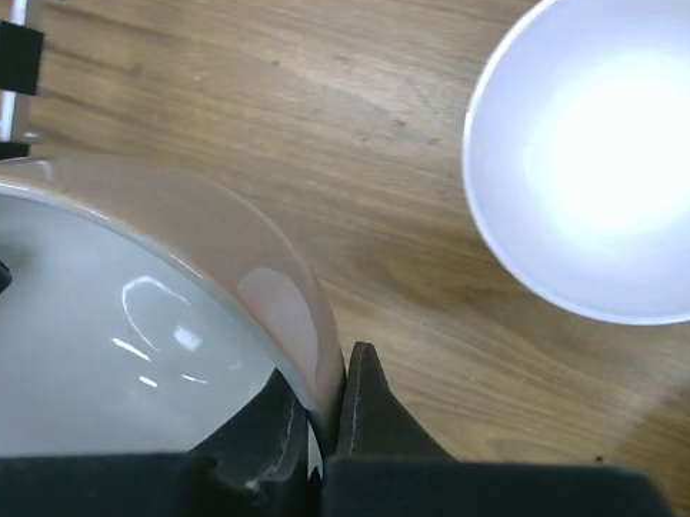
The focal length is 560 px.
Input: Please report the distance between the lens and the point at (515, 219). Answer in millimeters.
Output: 213 millimeters
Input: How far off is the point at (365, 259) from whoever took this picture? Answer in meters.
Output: 0.285 meters
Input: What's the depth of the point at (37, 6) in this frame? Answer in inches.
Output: 10.4 inches
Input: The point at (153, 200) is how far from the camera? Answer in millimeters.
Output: 99 millimeters
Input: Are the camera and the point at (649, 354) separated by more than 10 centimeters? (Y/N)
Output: Y
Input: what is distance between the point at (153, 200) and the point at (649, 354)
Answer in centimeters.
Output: 22.6 centimeters
